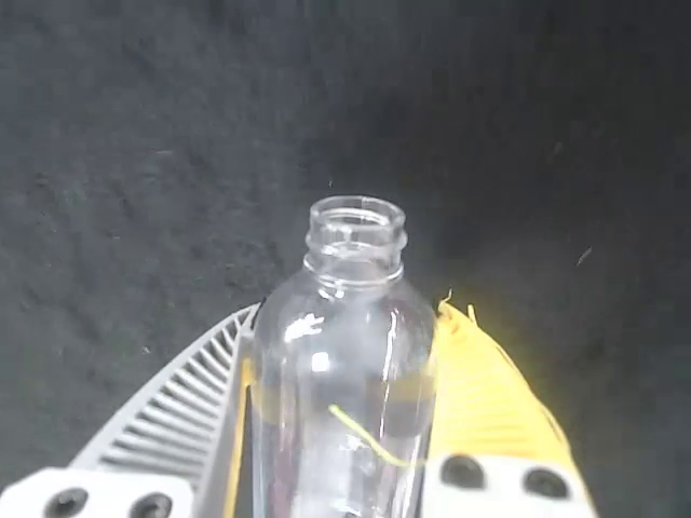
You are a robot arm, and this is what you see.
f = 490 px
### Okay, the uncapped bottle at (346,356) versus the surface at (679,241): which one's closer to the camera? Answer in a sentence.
The uncapped bottle at (346,356) is nearer.

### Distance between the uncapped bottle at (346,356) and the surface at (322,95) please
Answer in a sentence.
I get 0.075m.

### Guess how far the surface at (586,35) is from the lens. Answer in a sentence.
The camera is 0.126m from the surface at (586,35).

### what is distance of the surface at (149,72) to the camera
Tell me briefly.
Somewhere near 0.143m.

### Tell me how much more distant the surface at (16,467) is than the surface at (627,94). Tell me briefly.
About 0.078m further away.

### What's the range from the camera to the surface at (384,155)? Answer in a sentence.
It's 0.142m away.

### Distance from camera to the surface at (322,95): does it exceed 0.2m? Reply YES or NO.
NO

